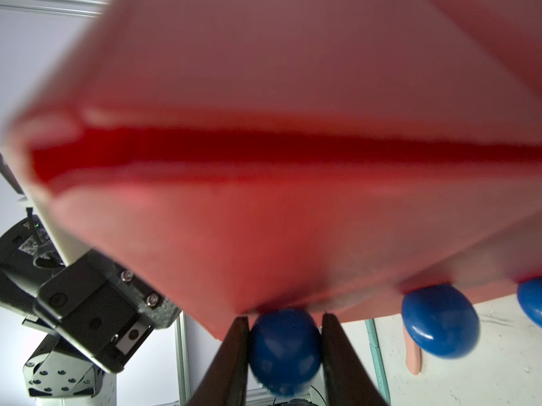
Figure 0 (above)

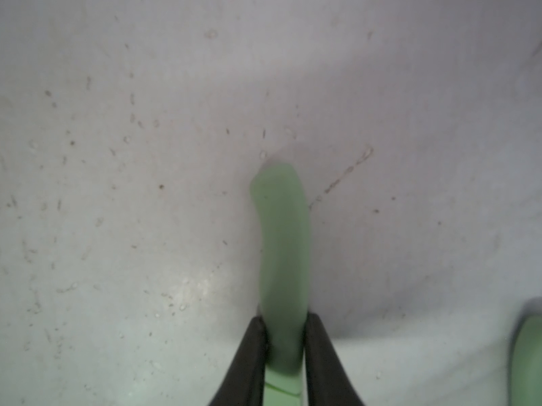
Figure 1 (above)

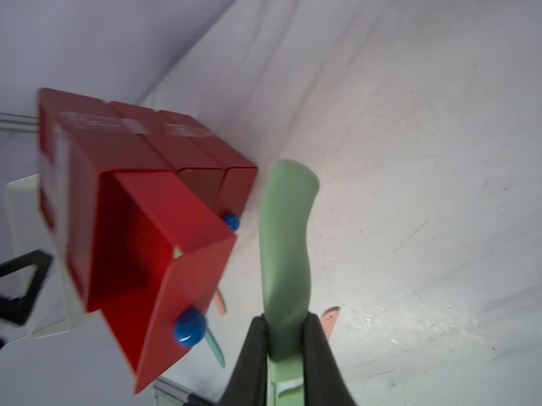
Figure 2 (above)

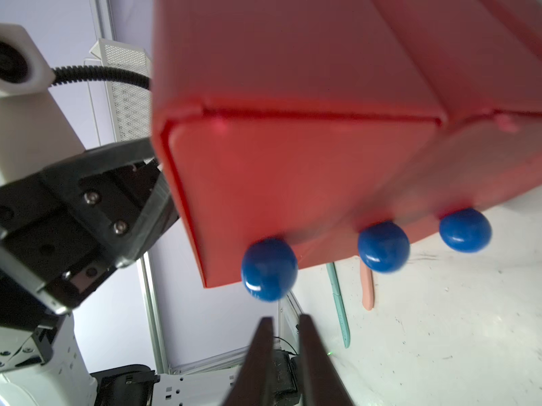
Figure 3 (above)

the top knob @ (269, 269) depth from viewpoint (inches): 4
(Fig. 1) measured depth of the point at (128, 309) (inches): 4
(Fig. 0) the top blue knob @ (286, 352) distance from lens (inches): 3
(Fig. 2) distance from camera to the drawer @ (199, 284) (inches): 9
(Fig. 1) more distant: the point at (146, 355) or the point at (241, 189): point at (146, 355)
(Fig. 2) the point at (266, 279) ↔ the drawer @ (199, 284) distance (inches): 6
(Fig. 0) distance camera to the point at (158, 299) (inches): 6
